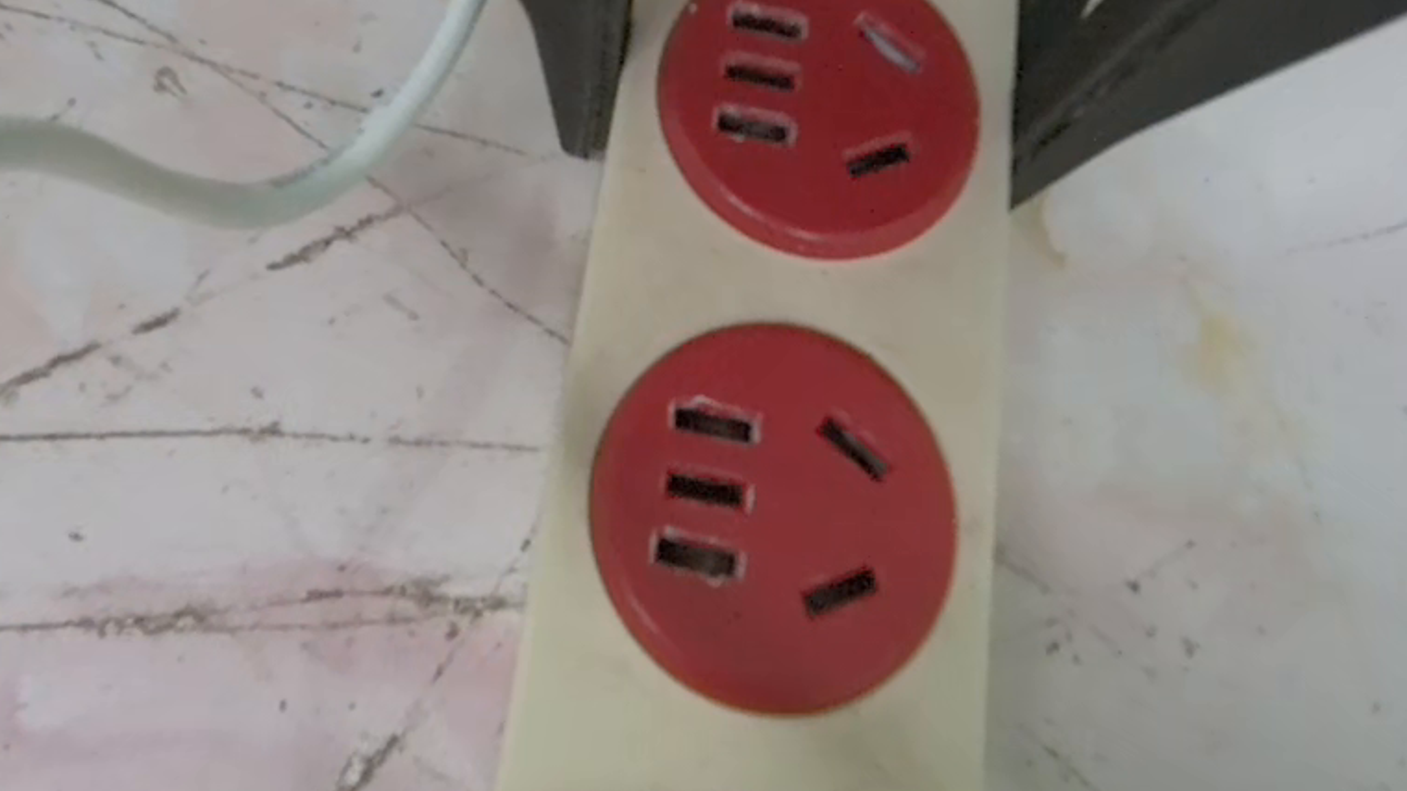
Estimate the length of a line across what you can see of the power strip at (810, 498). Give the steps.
Physical span: about 4.7 cm
Edge pixels: (544, 486), (993, 507)
Apparent span = sqrt((993 - 544)^2 + (507 - 486)^2) = 449 px
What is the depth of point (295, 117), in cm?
17.8
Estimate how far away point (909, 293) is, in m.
0.137
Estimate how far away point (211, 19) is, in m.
0.183
